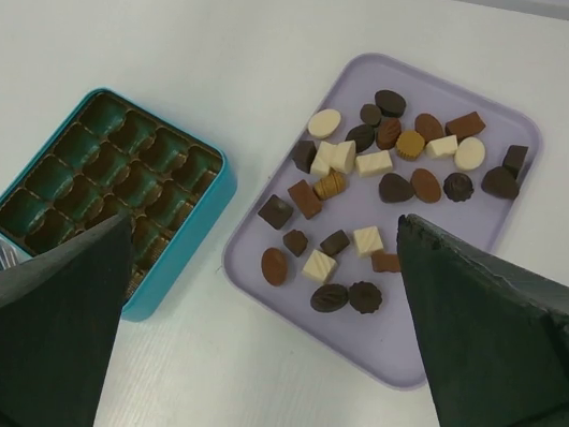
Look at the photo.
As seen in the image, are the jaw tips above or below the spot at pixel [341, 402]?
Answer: above
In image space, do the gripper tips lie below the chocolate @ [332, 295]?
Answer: no
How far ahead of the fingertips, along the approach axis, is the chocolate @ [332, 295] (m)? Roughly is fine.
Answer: 0.10 m
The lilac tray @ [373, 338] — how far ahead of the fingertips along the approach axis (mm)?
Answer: 65 mm
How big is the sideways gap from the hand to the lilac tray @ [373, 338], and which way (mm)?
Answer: 96 mm right
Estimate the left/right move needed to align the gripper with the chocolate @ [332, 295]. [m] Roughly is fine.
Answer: 0.06 m right
